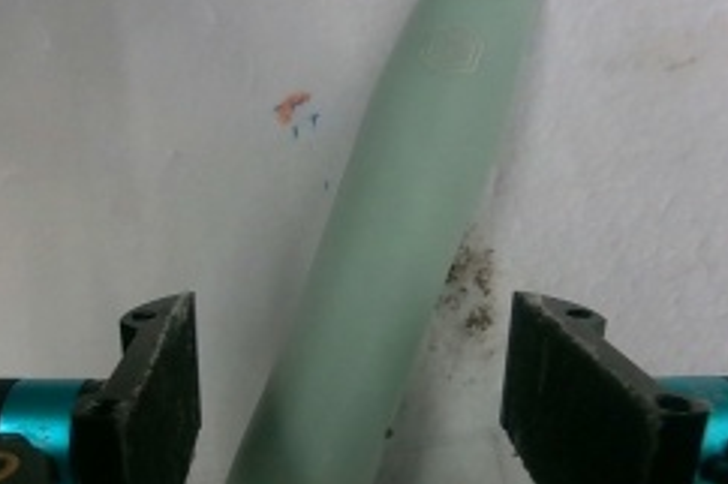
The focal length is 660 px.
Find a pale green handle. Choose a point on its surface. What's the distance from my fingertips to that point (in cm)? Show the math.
Where the fingertips would meet: pixel (337, 355), depth ≈ 11.2 cm
Pale green handle: pixel (419, 163), depth ≈ 11.0 cm
Ahead = object depth - fingertip depth = 11.0 - 11.2 = -0.2 cm
Right of the fingertips ≈ 1.4 cm
Down from the fingertips ≈ -3.2 cm
Distance = √(ahead² + right² + down²) = √((-0.2)² + 1.4² + (-3.2)²) = 3.5 cm
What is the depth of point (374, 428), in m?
0.10
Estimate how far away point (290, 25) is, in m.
0.15
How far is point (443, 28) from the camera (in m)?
0.12
